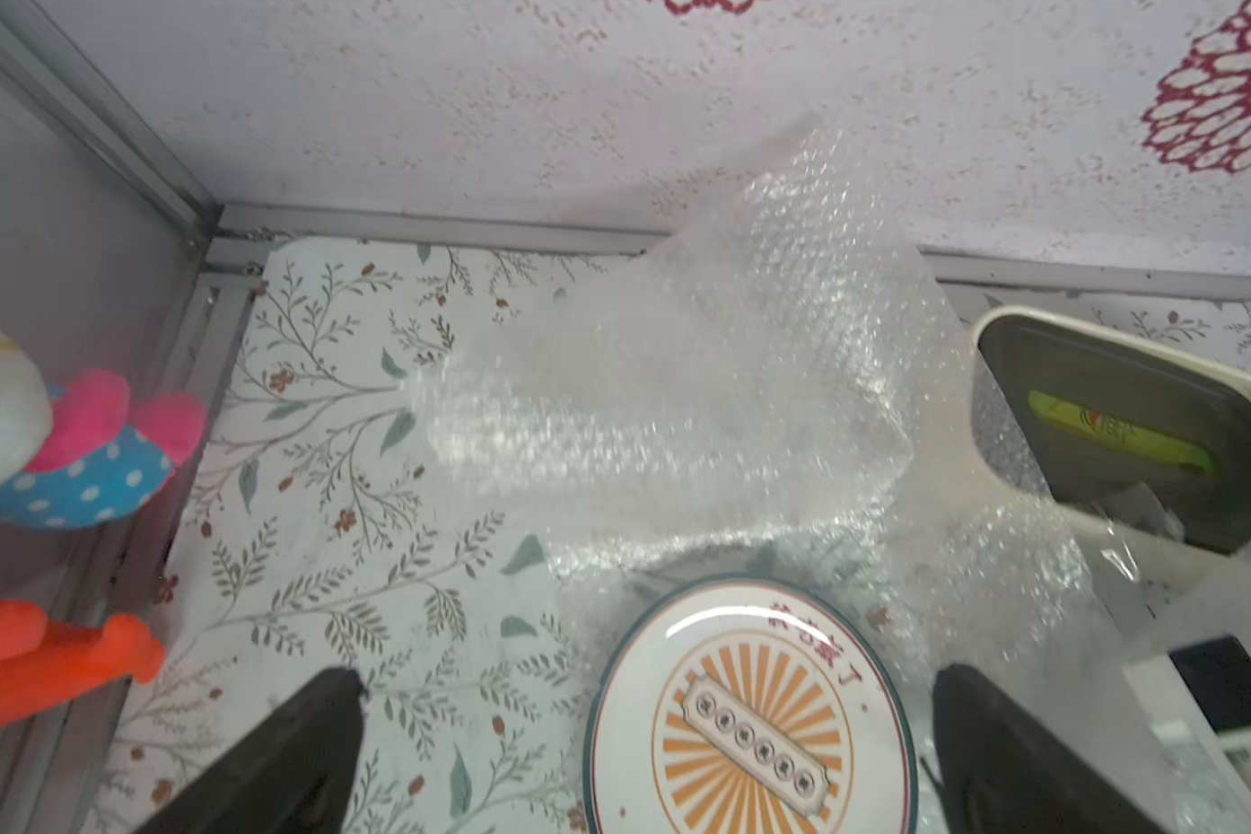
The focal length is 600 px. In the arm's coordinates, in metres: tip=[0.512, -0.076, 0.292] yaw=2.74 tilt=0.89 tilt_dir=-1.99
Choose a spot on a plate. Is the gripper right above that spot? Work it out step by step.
Plate: at (748, 748)
Where the gripper would land: (654, 657)
Offset right in the picture ≈ 0.053 m
Offset up in the picture ≈ -0.044 m
Picture right, in the arm's axes = (cos(yaw), sin(yaw)) = (cos(2.74), sin(2.74)) = (-0.920, 0.391)
Picture up, in the arm's axes = (-sin(yaw), cos(yaw)) = (-0.391, -0.920)
Move = offset right * picture right + offset up * picture up = 0.053 * (-0.920, 0.391) + (-0.044) * (-0.391, -0.920) = (-0.032, 0.061) m
Target = tip + move = (0.512, -0.076) + (-0.032, 0.061) = (0.480, -0.015) m
Distance to move = sqrt((-0.032)^2 + 0.061^2) = 0.069 m
Lined up (within 0.02 m)? 0.069 >= 0.02, so no
